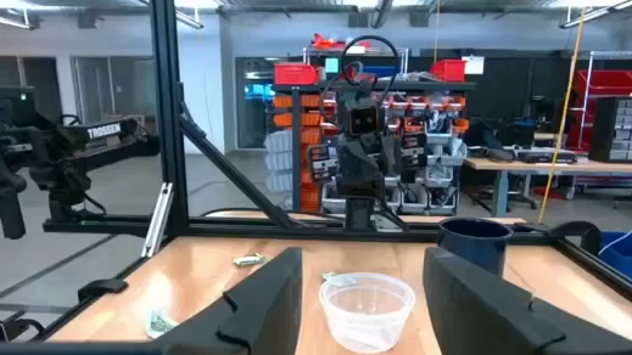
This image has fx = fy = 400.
In terms of distance from the camera, does pixel 83,165 exceed pixel 251,142? (Y/N) -> N
checking depth order, pixel 449,12 or pixel 390,314 nearer the camera? -> pixel 390,314
How far from the camera would you say pixel 157,48 is, in feet? -> 2.3
Tell me if pixel 253,99 is nearer to the camera than 9 feet. (Y/N) -> N
I want to know how far pixel 83,165 is from pixel 199,7. [feet] -> 17.0
Camera-to-pixel 199,7 range, in feet? -> 17.4
